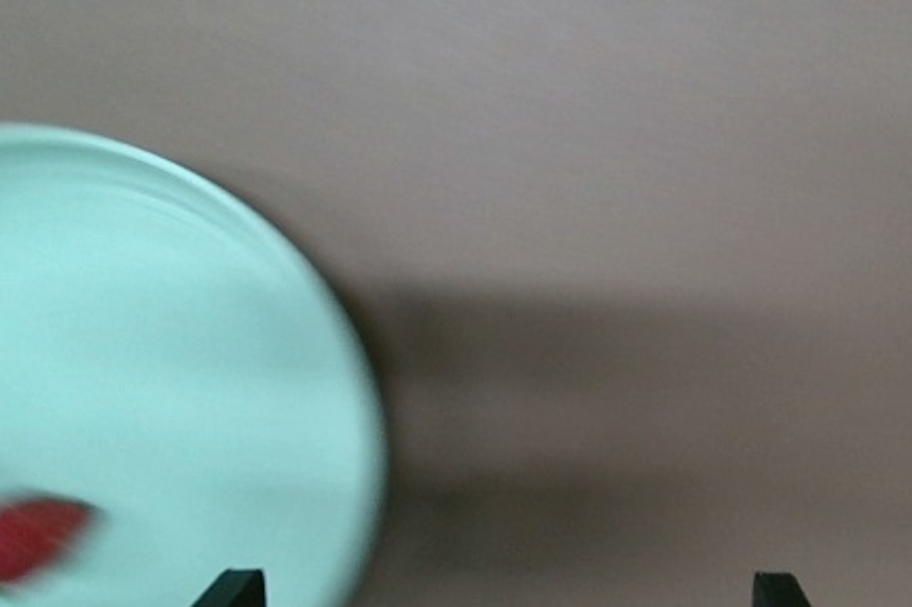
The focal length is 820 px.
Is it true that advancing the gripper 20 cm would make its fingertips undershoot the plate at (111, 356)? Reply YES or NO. NO
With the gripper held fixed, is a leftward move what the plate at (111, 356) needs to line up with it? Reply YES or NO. NO
